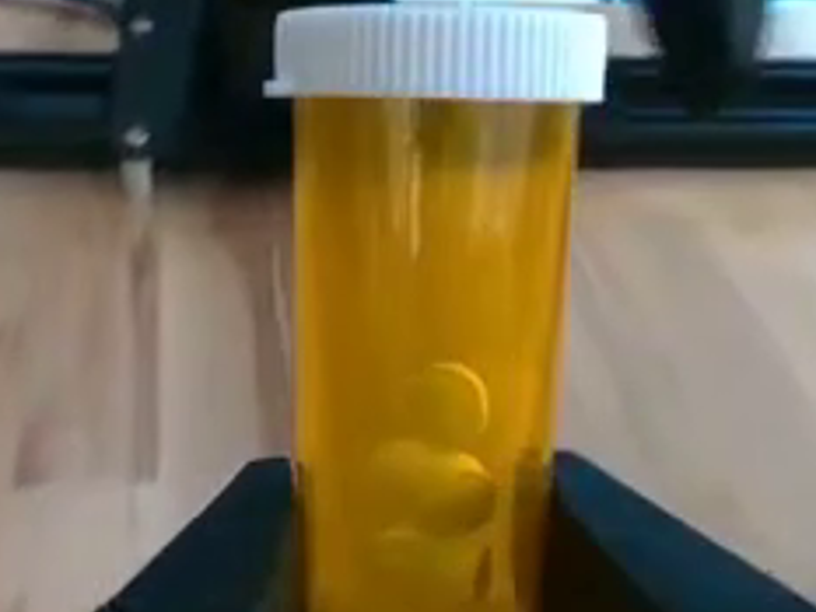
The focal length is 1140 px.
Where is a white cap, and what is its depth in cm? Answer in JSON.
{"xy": [439, 54], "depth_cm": 8.8}
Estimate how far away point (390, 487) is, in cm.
9.3
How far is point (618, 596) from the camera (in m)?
0.078
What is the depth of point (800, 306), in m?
0.434
